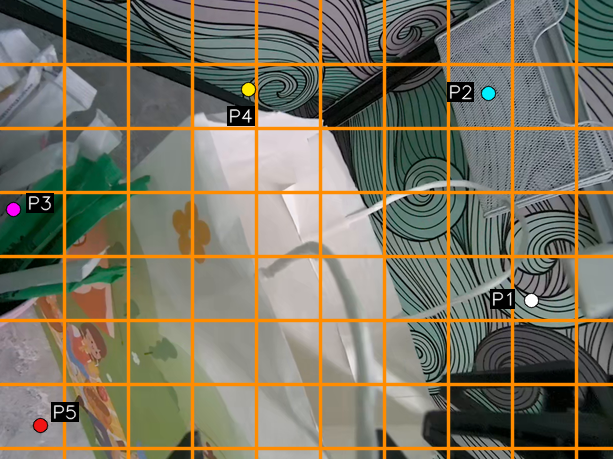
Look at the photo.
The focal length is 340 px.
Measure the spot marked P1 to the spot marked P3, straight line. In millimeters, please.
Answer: About 649 millimetres apart.
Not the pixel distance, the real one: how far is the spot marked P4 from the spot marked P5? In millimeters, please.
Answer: It comes to 549 millimetres.
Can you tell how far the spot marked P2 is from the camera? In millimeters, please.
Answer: I'd say 528 millimetres.
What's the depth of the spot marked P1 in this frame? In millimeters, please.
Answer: I'd estimate 554 millimetres.
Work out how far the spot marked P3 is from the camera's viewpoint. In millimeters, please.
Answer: Its depth is about 161 millimetres.
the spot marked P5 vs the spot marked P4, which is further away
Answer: It would be the spot marked P4.
